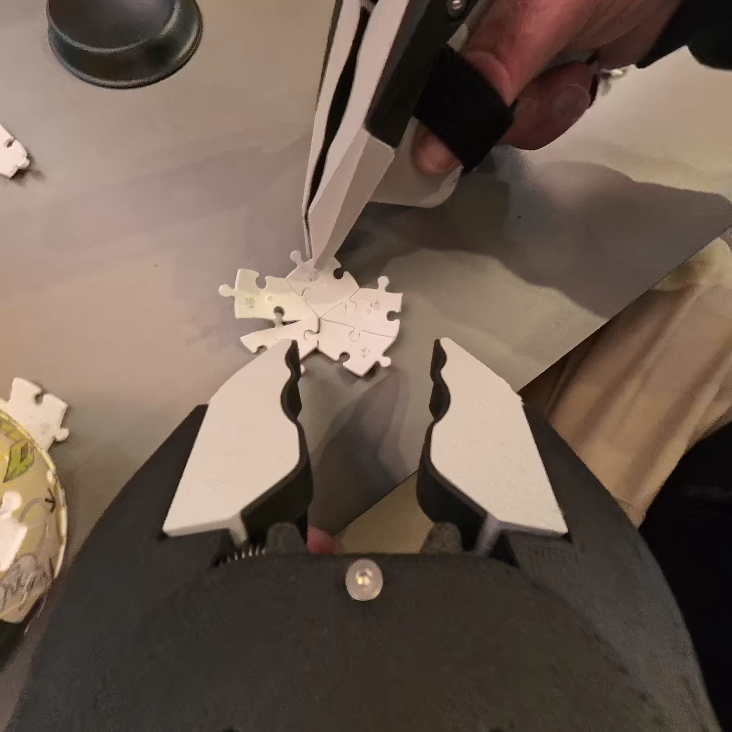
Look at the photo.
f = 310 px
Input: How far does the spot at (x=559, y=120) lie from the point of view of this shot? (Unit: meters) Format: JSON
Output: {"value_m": 0.14}
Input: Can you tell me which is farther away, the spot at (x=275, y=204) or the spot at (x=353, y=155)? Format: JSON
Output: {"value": "spot at (x=275, y=204)"}
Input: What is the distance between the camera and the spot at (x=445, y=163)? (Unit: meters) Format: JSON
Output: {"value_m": 0.12}
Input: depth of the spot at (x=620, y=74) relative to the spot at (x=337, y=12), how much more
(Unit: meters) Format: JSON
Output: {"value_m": 0.07}
